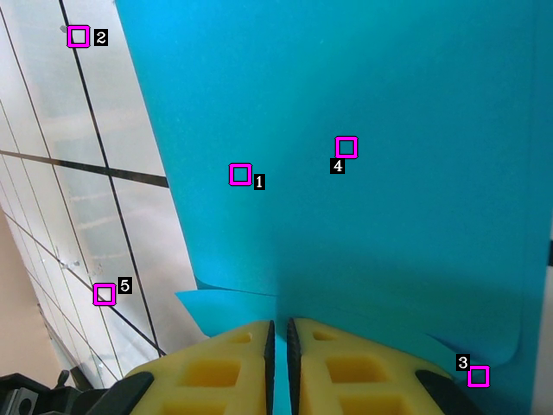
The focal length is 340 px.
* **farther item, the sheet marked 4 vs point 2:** point 2
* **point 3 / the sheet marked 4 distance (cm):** 4.9
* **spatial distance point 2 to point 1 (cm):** 10.0
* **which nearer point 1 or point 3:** point 3
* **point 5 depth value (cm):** 23.6
